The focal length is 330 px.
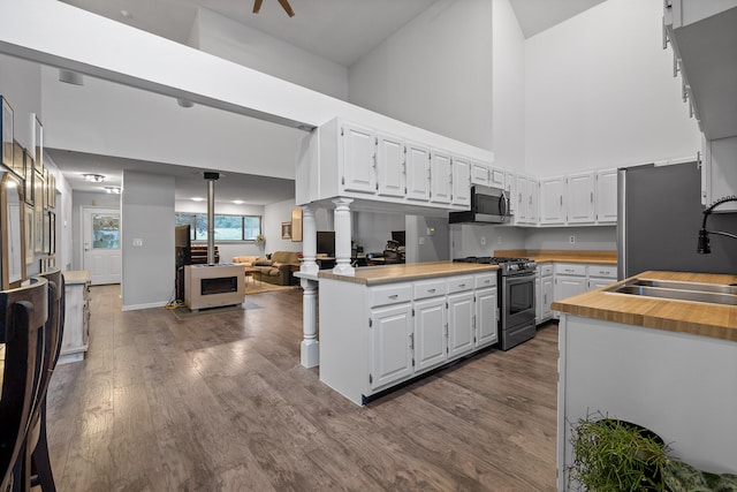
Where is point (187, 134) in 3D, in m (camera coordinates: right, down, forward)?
(-2.86, -1.76, 5.17)

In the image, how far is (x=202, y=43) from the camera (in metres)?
5.52

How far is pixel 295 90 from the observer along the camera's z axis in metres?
2.83

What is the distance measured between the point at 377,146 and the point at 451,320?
5.60 feet

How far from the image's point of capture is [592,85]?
4809mm

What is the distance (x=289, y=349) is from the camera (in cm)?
358

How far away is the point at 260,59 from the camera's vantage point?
6.27 metres

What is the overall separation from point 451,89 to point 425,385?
14.9ft

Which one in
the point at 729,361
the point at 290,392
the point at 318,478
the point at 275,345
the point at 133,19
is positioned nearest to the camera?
the point at 729,361

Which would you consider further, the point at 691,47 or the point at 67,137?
the point at 67,137

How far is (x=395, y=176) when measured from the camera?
10.2ft

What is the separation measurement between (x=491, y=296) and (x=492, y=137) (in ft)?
8.11

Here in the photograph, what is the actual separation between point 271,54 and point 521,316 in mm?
6382

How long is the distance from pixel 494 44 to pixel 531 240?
3045 millimetres

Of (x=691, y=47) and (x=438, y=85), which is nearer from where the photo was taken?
(x=691, y=47)

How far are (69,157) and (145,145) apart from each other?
102cm

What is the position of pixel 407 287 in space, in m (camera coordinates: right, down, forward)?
(0.30, 0.33, 2.58)

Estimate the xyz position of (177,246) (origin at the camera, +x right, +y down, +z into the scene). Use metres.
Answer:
(-3.76, 0.00, 6.47)

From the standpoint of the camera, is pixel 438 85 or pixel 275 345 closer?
pixel 275 345

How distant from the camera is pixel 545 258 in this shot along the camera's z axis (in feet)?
15.8

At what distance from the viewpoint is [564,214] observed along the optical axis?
15.8 feet

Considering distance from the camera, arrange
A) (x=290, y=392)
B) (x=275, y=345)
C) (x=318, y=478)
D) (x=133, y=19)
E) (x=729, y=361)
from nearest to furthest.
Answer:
1. (x=729, y=361)
2. (x=318, y=478)
3. (x=290, y=392)
4. (x=275, y=345)
5. (x=133, y=19)

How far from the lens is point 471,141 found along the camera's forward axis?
4.92m
